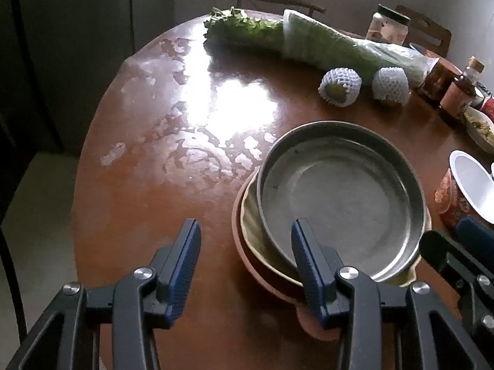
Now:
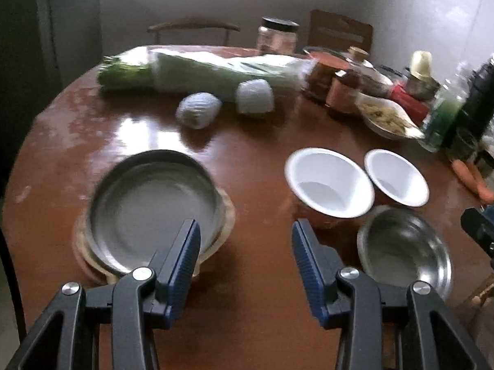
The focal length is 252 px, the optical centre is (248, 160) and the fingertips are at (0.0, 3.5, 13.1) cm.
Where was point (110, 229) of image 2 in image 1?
[281, 204]
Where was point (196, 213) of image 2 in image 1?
[384, 209]
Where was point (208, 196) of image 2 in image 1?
[395, 191]
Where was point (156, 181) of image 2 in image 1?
[338, 161]
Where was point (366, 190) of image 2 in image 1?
out of view
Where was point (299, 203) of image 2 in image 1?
[457, 204]
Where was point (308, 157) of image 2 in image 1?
[459, 159]
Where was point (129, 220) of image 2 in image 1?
[302, 199]
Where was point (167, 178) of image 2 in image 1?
[350, 160]
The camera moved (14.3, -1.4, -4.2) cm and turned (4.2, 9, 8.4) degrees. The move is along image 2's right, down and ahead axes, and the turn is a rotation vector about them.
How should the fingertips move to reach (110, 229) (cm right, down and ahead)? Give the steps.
Same point in image 1: (281, 204)
Lens distortion: too large to triangulate
Depth by eye ≈ 21.8 cm
Right of the camera ≈ -13.8 cm
Down from the camera ≈ 6.9 cm
From the fingertips = (right, down, depth) − fingertips = (-13.8, 6.9, 21.8) − (0.0, 3.5, 13.1) = (-13.8, 3.4, 8.7) cm
Between the fingers? no
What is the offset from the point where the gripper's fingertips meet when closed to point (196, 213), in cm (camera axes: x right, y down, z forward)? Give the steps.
Same point in image 1: (384, 209)
Lens distortion: too large to triangulate
Depth by eye ≈ 23.9 cm
Right of the camera ≈ -5.1 cm
Down from the camera ≈ 5.3 cm
From the fingertips = (right, down, depth) − fingertips = (-5.1, 5.3, 23.9) − (0.0, 3.5, 13.1) = (-5.1, 1.8, 10.8) cm
Between the fingers? no
